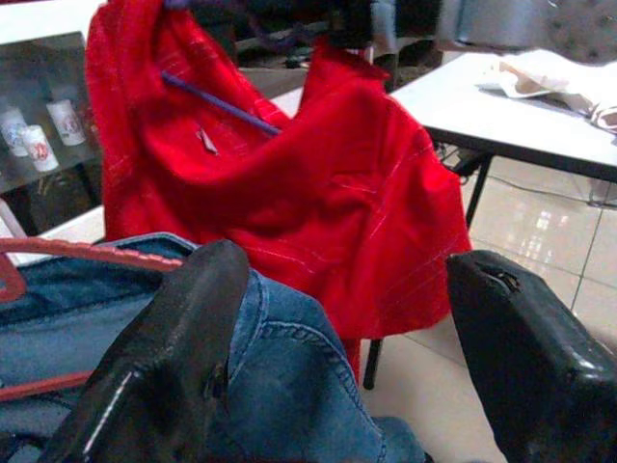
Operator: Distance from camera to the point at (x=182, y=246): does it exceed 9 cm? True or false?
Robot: true
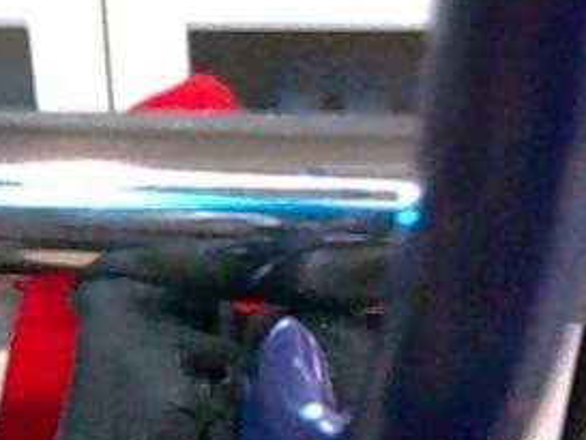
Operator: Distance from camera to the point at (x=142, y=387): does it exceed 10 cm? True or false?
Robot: false
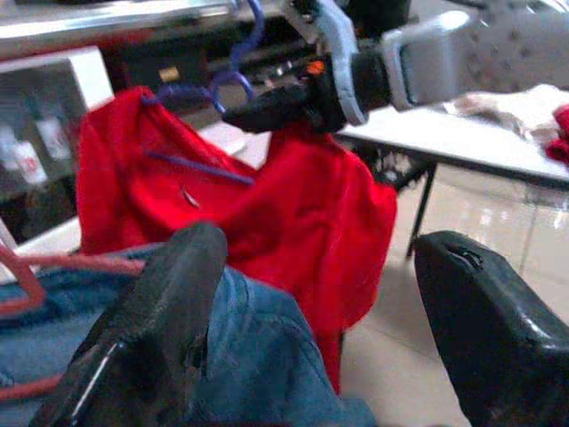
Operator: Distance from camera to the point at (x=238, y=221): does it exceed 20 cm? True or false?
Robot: true
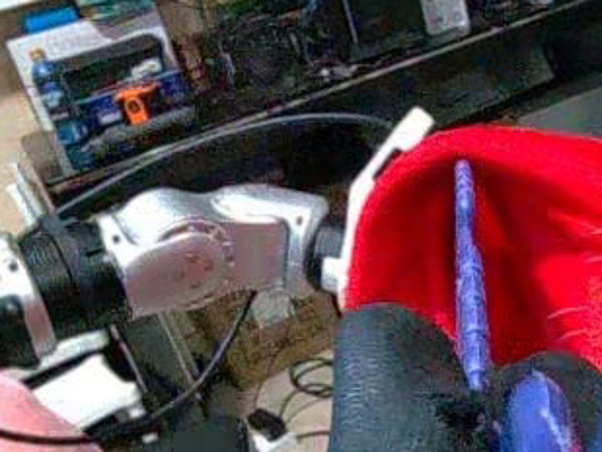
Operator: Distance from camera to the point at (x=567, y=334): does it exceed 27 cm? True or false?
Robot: false
